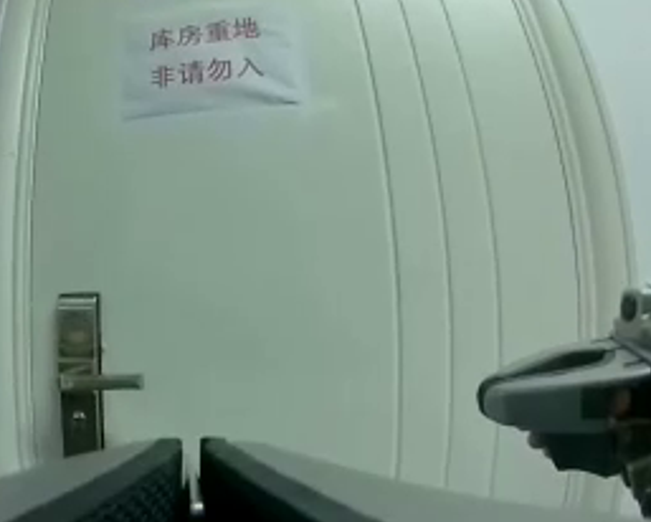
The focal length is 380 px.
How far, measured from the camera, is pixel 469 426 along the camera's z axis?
0.571 m

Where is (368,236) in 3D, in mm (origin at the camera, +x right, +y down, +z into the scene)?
(62, -34, 568)

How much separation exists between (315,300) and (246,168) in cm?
21.5

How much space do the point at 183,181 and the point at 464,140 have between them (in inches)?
17.13

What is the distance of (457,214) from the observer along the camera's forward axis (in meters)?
0.592

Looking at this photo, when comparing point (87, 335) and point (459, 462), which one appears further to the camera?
point (459, 462)

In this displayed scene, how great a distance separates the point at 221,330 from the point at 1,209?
0.423 m

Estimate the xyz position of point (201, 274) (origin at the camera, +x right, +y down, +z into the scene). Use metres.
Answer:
(-0.174, 0.021, 0.528)

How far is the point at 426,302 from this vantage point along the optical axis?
573mm

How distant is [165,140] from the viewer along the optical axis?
0.534 m

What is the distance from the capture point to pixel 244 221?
1.780ft

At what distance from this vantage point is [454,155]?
0.600 meters

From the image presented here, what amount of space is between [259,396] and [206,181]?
0.325 metres

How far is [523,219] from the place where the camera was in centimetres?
60.8

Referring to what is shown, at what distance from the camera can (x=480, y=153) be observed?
607mm

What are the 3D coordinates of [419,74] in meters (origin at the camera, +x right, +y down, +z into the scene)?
(0.162, -0.290, 0.604)

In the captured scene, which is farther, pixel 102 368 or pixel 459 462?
pixel 459 462

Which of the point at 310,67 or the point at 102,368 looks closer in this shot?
the point at 102,368

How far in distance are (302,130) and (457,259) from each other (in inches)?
11.54

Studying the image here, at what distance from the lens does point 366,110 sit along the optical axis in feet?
1.918

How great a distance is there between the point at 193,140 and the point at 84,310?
12.35 inches
